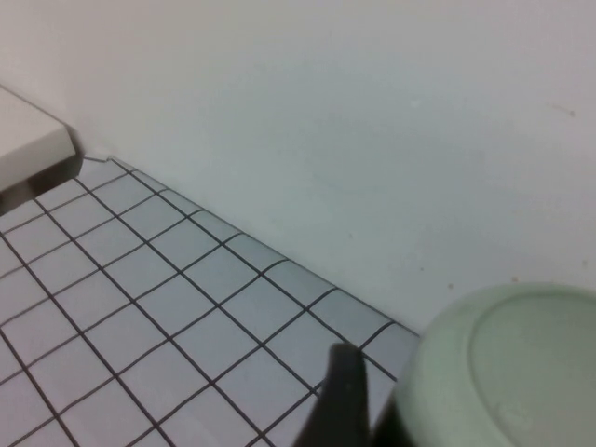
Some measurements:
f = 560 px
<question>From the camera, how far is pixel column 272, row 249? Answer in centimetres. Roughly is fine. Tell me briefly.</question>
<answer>From where the picture was taken, pixel column 272, row 249 is about 45 cm away.</answer>
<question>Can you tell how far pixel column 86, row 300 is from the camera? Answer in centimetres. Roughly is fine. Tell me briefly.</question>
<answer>Measured from the camera, pixel column 86, row 300 is 42 cm away.</answer>
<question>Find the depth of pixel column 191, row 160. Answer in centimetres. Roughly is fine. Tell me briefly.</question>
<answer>The camera sees pixel column 191, row 160 at a depth of 45 cm.</answer>
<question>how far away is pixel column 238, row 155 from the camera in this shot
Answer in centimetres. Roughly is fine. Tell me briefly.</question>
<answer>The camera sees pixel column 238, row 155 at a depth of 40 cm.</answer>
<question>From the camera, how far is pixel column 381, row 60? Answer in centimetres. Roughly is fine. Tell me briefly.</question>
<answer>Pixel column 381, row 60 appears at a camera distance of 27 cm.</answer>
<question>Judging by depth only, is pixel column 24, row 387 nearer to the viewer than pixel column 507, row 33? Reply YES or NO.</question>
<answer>NO</answer>
